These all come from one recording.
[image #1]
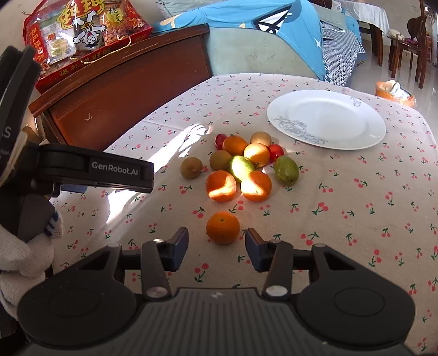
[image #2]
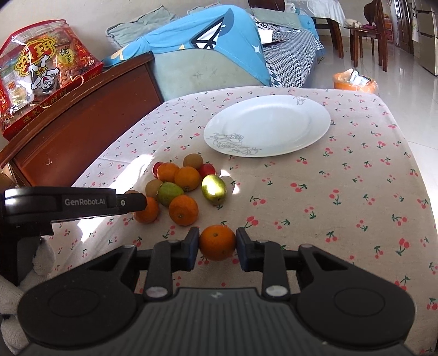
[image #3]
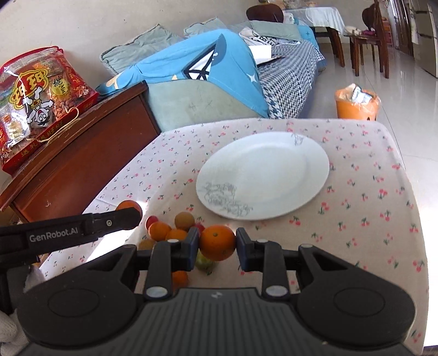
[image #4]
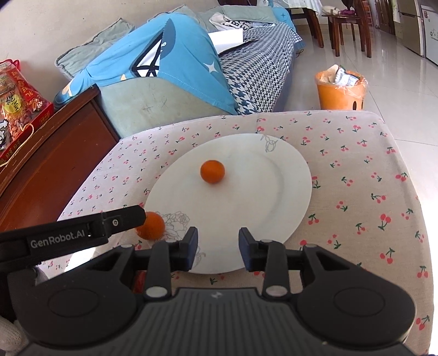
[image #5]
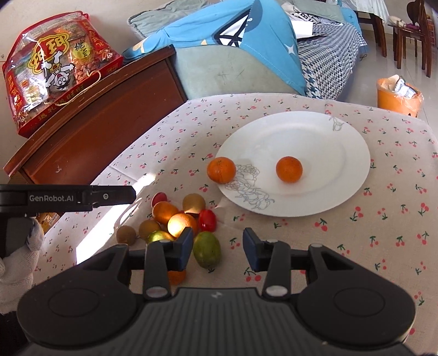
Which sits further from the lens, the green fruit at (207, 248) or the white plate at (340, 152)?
white plate

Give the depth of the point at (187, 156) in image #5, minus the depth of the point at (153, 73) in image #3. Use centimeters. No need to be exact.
-14

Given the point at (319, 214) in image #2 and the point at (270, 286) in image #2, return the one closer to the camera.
point at (270, 286) in image #2

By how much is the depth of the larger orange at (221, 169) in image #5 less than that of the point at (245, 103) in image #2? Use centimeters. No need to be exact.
15

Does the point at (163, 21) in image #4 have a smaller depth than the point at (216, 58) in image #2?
yes

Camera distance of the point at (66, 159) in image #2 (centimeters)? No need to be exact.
36

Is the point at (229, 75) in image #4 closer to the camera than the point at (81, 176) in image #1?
no

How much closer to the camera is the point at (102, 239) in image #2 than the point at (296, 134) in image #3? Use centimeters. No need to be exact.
10

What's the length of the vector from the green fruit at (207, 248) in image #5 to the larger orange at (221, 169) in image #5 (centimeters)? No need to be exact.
9

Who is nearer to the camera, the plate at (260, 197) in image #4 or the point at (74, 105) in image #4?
plate at (260, 197) in image #4

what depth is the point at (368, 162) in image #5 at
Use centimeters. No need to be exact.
18

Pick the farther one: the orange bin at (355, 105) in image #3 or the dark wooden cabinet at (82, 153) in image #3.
orange bin

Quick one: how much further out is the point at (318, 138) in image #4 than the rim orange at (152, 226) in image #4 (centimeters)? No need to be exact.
5

